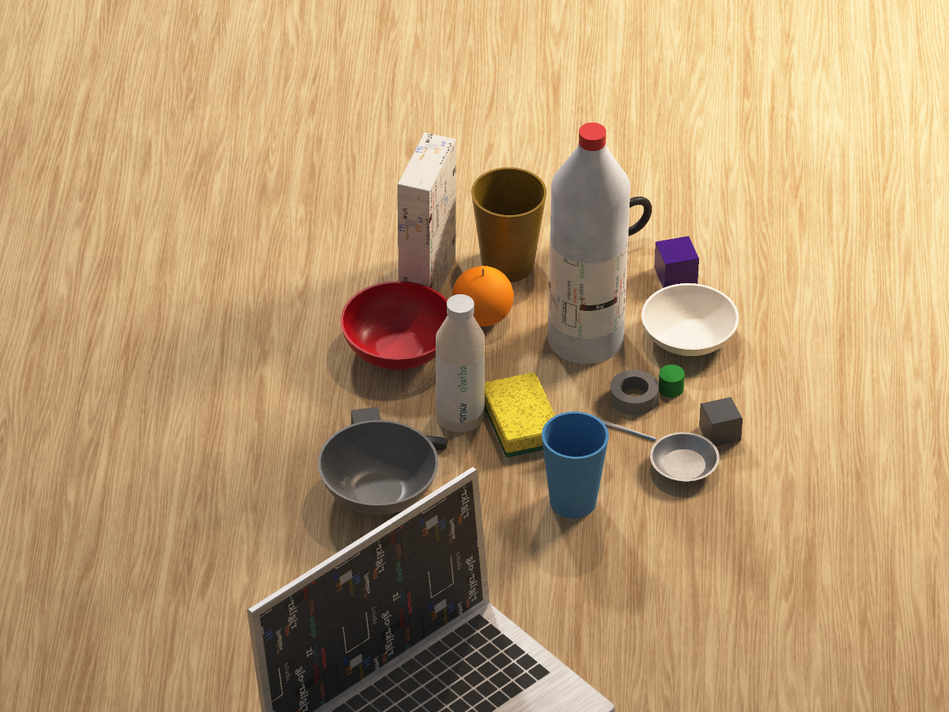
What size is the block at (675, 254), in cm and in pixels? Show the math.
Real span ≈ 5.2 cm
Edge pixels: (673, 239), (679, 283)
Span in the image = √((679 − 673)² + (283 − 239)²) = 44 px
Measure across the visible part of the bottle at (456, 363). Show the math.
Real span ≈ 5.3 cm
Edge pixels: (436, 363), (484, 363)
Span in the image = 484 − 436 = 48 px
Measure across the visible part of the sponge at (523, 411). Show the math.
Real span ≈ 7.1 cm
Edge pixels: (492, 425), (548, 401)
Span in the image = √((548 − 492)² + (425 − 401)²) = 61 px
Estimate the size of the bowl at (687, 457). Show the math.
Real span ≈ 7.6 cm
Edge pixels: (650, 457), (719, 457)
Span in the image = 719 − 650 = 69 px
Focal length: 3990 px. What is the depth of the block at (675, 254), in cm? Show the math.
Distance = focal length × real span / span in the image = 3990 × 5.2 / 44 = 471.5 cm
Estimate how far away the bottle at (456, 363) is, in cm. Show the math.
Distance = focal length × real span / span in the image = 3990 × 5.3 / 48 = 440.6 cm
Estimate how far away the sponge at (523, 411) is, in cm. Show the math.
Distance = focal length × real span / span in the image = 3990 × 7.1 / 61 = 464.4 cm
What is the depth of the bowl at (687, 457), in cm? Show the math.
Distance = focal length × real span / span in the image = 3990 × 7.6 / 69 = 439.5 cm
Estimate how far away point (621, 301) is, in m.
4.52
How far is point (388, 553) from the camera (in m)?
4.12
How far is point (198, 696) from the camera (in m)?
4.19
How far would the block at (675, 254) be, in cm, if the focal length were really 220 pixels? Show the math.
Distance = focal length × real span / span in the image = 220 × 5.2 / 44 = 26.0 cm
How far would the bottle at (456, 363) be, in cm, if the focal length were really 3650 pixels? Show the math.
Distance = focal length × real span / span in the image = 3650 × 5.3 / 48 = 403.0 cm
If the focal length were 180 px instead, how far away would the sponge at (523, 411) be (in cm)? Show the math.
Distance = focal length × real span / span in the image = 180 × 7.1 / 61 = 21.0 cm
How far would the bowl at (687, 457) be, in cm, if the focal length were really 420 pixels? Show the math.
Distance = focal length × real span / span in the image = 420 × 7.6 / 69 = 46.3 cm
